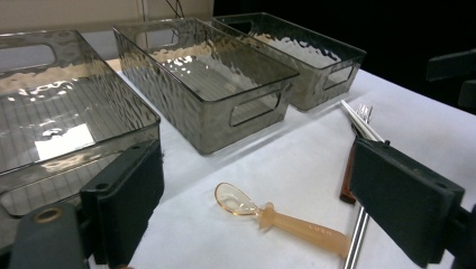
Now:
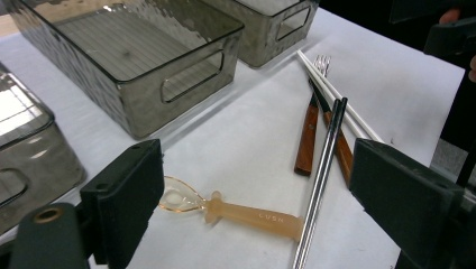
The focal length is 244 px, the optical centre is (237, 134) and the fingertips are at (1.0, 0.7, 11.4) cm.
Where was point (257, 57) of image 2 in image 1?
[305, 102]
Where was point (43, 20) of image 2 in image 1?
[150, 58]
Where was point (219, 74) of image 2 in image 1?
[274, 111]
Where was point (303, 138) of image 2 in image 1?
[348, 170]
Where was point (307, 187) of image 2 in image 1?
[353, 213]
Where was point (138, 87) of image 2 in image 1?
[216, 109]
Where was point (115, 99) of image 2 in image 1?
[195, 117]
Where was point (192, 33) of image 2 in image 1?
[251, 80]
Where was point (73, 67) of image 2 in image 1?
[162, 94]
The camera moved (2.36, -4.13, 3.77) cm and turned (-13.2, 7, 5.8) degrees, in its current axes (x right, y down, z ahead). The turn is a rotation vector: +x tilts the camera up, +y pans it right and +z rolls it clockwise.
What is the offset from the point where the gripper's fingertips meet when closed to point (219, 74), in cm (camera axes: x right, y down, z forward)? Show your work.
In image 1: (274, 111)
Lens distortion: small
Corrected for the turn = (274, 111) rotated by (13.2, -7, -5.8) degrees = (239, 50)
Parallax in y = 50 - 74 = -24 px
Pixels from centre = 50 - 134 = -84 px
Depth = (focal length · move down - pixels from centre · move ahead) / parallax = (244 · (-4.13) - (-84) · 3.77) / (-24) = (-1007.72 - (-316.68)) / (-24) = -691.04 / (-24) = 28.8 cm
Right of the camera = (x - centre x) · depth / focal length = (219 - 237) · 28.8 / 244 = -2.1 cm
Down from the camera = (y - centre y) · depth / focal length = (74 - 134) · 28.8 / 244 = -7.1 cm
From the fingertips = (right, down, depth) - fingertips = (-2.1, -7.1, 28.8) - (1.0, 0.7, 11.4) = (-3.1, -7.8, 17.4) cm
Between the fingers? no
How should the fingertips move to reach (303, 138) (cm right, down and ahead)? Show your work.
In image 1: (348, 170)
Lens distortion: small
Corrected for the turn = (348, 170) rotated by (13.2, -7, -5.8) degrees = (314, 104)
Parallax in y = 104 - 138 = -34 px
Pixels from centre = 104 - 134 = -30 px
Depth = (focal length · move down - pixels from centre · move ahead) / parallax = (244 · (-4.13) - (-30) · 3.77) / (-34) = (-1007.72 - (-113.1)) / (-34) = -894.62 / (-34) = 26.3 cm
Right of the camera = (x - centre x) · depth / focal length = (303 - 237) · 26.3 / 244 = 7.1 cm
Down from the camera = (y - centre y) · depth / focal length = (138 - 134) · 26.3 / 244 = 0.4 cm
From the fingertips = (right, down, depth) - fingertips = (7.1, 0.4, 26.3) - (1.0, 0.7, 11.4) = (6.1, -0.3, 14.9) cm
Between the fingers? no
